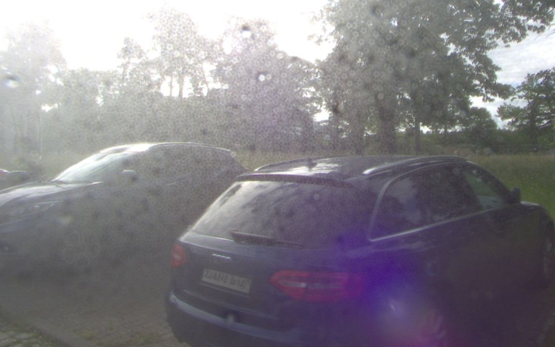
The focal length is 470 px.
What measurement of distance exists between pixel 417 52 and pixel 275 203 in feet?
100

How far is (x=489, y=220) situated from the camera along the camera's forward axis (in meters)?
3.61

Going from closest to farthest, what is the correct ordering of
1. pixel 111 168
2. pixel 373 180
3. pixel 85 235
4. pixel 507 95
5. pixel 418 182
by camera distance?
pixel 373 180
pixel 418 182
pixel 85 235
pixel 111 168
pixel 507 95

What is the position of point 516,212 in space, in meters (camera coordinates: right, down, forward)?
(2.20, 0.34, 4.24)

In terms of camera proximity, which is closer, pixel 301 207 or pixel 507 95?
pixel 301 207

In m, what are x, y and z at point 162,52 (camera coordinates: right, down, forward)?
(-13.91, -14.05, 56.89)

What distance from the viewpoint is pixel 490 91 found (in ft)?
92.7

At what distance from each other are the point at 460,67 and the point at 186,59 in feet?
145

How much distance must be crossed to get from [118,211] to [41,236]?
3.28ft

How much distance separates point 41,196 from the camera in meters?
5.83

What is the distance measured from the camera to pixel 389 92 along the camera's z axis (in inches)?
1040

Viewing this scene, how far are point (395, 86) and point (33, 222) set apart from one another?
934 inches

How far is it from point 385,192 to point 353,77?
22008 mm

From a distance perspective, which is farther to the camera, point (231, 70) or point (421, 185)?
point (231, 70)

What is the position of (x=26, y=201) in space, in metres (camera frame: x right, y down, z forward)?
(-2.97, 0.31, 5.74)

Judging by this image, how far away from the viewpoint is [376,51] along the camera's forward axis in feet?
77.0

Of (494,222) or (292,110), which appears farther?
(292,110)

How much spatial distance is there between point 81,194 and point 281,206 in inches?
138

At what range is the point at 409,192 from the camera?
10.7 ft

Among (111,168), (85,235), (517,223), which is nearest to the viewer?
(517,223)

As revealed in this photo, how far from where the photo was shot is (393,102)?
32.1 metres

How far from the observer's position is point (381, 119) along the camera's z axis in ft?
107

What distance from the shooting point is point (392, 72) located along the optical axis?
27234mm
